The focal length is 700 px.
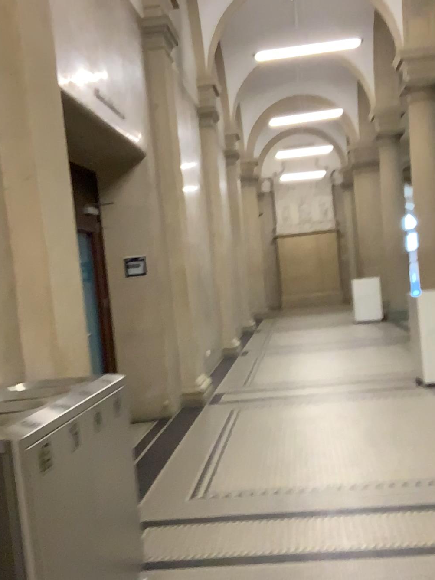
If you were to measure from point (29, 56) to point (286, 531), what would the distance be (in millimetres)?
2870

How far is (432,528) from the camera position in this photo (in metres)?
3.59

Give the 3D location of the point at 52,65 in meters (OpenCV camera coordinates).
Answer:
(-0.90, -1.22, 3.88)

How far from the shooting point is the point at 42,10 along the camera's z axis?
383 centimetres

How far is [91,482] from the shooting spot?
8.64 ft

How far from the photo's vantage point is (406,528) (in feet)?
11.9

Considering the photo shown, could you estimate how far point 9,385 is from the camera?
3.28 meters

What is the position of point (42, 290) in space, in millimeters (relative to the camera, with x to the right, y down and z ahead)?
(-880, 3, 3529)

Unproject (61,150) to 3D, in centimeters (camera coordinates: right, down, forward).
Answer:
(-83, -74, 378)

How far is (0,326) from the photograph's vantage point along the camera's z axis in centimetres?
329

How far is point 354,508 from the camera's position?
4.00 metres

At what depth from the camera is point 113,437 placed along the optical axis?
2918mm

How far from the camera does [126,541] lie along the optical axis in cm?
299
